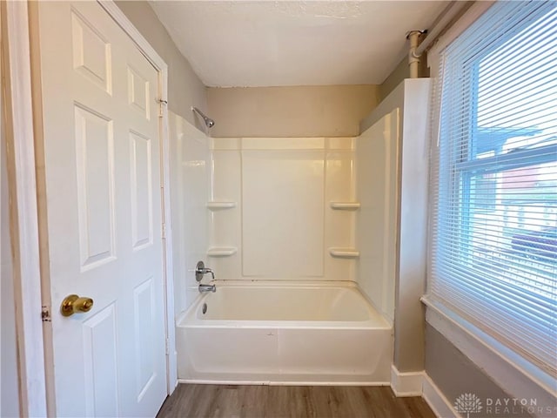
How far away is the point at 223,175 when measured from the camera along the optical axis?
251cm

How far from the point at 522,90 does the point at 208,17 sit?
1522mm

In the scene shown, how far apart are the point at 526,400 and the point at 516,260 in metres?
0.50

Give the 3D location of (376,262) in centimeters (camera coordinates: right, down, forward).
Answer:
(72, 39, 195)

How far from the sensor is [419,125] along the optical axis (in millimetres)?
1566

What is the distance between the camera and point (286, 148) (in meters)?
2.46

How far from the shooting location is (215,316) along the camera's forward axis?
2.26 m

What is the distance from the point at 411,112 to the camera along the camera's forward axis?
5.14 feet

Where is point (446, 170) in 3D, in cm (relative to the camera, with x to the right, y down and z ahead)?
(92, -21, 146)

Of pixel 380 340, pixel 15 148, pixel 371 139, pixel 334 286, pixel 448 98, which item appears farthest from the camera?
pixel 334 286

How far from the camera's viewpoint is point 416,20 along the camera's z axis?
59.4 inches

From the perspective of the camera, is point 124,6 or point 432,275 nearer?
point 124,6

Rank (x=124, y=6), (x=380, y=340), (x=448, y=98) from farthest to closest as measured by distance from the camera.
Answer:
(x=380, y=340), (x=448, y=98), (x=124, y=6)

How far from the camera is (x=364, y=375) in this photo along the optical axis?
1.73m

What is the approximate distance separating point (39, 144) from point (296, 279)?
2111mm

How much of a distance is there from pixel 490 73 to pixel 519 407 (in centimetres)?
136

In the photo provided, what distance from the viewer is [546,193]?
2.98 ft

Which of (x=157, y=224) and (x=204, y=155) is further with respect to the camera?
(x=204, y=155)

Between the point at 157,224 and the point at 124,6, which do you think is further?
the point at 157,224

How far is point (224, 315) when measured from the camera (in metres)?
2.36

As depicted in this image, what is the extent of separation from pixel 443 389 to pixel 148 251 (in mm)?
1761

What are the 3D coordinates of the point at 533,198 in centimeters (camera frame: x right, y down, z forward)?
(91, -4, 95)

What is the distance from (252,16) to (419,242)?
1.61 meters
